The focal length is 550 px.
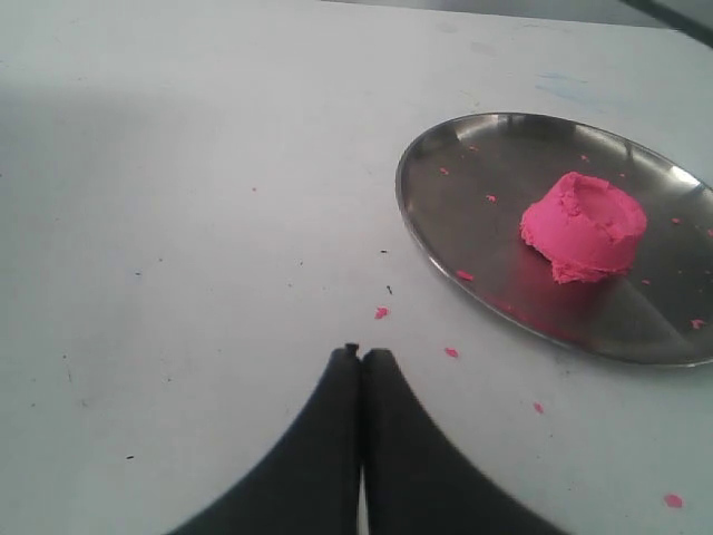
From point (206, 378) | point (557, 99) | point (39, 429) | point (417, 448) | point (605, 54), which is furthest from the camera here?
point (605, 54)

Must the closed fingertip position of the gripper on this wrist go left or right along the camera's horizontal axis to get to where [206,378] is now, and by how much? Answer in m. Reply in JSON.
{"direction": "left", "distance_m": 0.072}

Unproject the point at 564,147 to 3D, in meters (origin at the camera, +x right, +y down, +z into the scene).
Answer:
(0.180, -0.082, 0.474)

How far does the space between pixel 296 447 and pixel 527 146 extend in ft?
1.422

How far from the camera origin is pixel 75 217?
32.9cm

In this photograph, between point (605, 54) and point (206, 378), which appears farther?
point (605, 54)

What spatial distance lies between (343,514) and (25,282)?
0.282m

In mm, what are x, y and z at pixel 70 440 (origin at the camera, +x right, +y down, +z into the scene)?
(-117, 82, 228)

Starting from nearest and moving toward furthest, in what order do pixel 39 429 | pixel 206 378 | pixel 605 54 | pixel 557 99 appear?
pixel 39 429
pixel 206 378
pixel 557 99
pixel 605 54

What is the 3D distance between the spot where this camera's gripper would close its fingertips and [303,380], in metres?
0.153

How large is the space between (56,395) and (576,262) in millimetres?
293

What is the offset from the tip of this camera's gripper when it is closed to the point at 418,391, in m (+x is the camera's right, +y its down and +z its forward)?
(0.029, 0.041, 0.150)

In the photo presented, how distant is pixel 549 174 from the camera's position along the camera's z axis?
44.3cm

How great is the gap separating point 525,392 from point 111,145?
12.46 inches

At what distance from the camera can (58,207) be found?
33.4cm

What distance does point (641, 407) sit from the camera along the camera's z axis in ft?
0.932

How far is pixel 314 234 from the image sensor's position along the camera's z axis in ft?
1.145

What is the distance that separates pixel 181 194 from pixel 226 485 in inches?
7.82

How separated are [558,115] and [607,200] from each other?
195mm

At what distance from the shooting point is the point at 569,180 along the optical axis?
35.8 centimetres

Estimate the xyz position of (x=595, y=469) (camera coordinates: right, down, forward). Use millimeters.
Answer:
(110, 104, 253)

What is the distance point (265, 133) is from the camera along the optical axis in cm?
43.3

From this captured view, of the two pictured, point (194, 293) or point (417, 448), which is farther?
point (194, 293)

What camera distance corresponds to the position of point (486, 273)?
1.122 feet

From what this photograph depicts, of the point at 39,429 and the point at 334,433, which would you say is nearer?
the point at 334,433

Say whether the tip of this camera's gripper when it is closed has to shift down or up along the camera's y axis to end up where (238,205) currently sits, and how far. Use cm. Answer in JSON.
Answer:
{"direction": "up", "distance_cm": 5.6}

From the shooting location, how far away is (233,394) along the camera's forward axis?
10.04 inches
